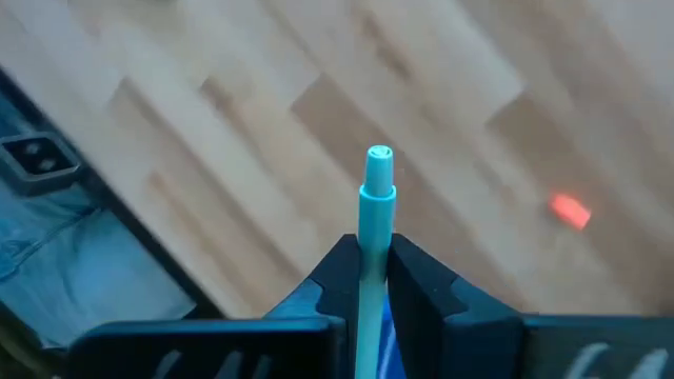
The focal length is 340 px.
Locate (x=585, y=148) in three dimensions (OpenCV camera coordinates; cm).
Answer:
(15.5, -2.6, 21.8)

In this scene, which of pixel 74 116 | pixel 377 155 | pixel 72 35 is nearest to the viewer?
pixel 377 155

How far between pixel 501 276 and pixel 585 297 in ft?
0.189

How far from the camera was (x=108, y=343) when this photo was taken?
0.035 metres

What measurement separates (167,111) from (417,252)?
26.8 cm

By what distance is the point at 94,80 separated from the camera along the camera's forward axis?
0.294 meters

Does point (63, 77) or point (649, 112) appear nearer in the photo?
point (649, 112)

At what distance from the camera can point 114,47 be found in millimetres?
281

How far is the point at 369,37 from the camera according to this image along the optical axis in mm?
232

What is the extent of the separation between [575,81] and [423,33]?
0.324ft

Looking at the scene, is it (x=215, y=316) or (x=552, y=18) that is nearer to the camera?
(x=552, y=18)

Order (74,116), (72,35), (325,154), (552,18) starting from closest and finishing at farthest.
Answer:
(552,18) < (325,154) < (72,35) < (74,116)

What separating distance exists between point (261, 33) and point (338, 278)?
0.227 m

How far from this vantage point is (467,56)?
221mm

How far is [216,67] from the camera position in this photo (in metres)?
0.264

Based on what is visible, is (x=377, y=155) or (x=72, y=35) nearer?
(x=377, y=155)

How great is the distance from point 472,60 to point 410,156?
2.91 inches

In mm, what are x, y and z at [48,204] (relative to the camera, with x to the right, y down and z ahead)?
(-506, 26, 580)

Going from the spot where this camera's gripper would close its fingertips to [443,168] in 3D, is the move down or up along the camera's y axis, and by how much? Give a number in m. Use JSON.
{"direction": "up", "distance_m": 0.033}

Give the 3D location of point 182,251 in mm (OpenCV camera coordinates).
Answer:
(-150, 57, 317)

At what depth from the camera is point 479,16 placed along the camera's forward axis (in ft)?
0.701

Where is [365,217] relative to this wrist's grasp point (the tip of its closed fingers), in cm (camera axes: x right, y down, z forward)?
(-0.5, -1.1, -1.6)

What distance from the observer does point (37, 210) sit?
58.3 cm

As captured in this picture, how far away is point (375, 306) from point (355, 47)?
0.189 meters

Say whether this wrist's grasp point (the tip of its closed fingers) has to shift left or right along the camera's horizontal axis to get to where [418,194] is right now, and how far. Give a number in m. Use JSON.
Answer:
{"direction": "right", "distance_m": 0.044}

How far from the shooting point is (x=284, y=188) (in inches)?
10.87

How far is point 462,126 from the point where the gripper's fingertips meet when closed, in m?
0.155
